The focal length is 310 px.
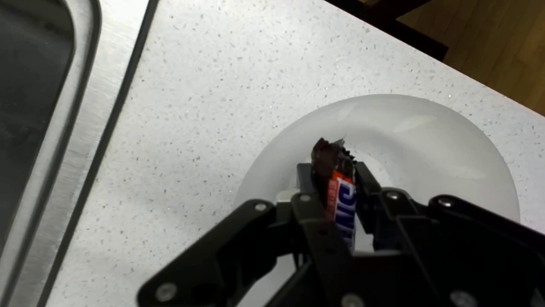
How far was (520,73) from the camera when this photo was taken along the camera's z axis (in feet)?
4.001

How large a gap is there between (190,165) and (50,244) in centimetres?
14.4

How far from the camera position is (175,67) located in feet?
0.880

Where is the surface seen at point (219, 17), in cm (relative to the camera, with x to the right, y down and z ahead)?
(-4.7, -11.6, 26.4)

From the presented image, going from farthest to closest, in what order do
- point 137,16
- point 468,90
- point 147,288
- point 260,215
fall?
1. point 468,90
2. point 137,16
3. point 260,215
4. point 147,288

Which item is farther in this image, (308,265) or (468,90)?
(468,90)

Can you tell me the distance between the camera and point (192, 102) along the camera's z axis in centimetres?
27.4

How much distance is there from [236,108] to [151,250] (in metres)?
0.154

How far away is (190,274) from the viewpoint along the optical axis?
3.46 inches

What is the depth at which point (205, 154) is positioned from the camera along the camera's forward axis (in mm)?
283

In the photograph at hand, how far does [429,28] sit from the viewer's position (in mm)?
1158

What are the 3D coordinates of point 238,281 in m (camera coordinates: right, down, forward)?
(-0.012, 0.043, 0.106)

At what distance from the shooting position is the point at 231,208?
293mm

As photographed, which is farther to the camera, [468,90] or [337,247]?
[468,90]

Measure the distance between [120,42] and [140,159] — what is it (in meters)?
0.099

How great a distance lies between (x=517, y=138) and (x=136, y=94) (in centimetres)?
36.3

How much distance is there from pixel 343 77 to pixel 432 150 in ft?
0.322

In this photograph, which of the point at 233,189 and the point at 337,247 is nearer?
the point at 337,247

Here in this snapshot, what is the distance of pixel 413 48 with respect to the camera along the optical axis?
28.4 centimetres

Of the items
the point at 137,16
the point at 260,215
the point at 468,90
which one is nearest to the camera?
the point at 260,215

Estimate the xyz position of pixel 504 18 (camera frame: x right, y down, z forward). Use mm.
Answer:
(863, -507, 1175)

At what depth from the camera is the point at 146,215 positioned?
287 mm

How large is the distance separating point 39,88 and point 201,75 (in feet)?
0.449
